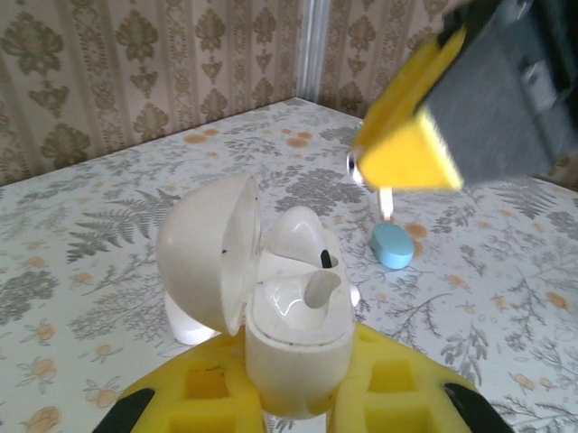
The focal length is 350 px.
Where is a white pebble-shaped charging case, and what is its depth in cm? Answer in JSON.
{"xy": [219, 279], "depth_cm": 5.5}
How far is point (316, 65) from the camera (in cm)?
84.9
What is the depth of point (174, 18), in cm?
56.3
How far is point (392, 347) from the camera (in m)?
0.073
